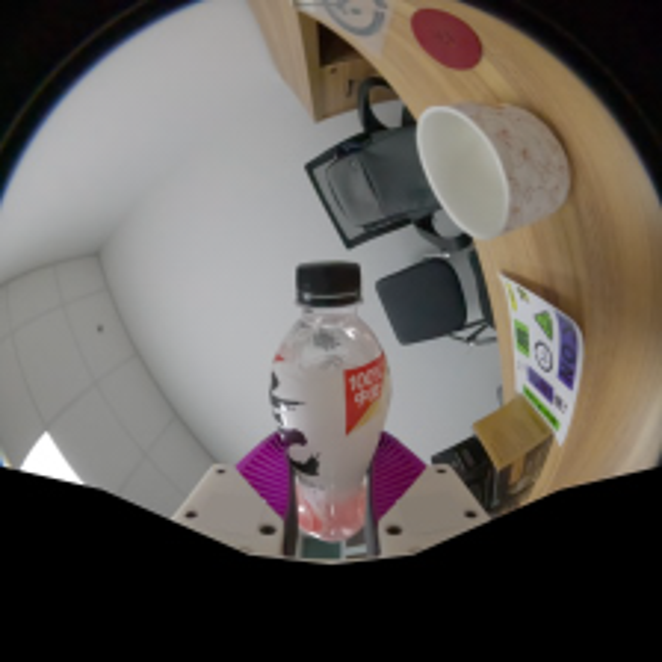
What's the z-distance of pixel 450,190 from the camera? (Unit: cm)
Depth: 15.9 centimetres.
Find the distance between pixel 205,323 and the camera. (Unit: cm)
Pixel 205,323 sits about 151.3 centimetres away.
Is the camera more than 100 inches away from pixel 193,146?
no
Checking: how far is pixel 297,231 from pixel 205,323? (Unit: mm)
810 millimetres
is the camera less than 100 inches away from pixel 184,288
yes
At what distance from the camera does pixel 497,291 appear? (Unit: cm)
29.1 centimetres.
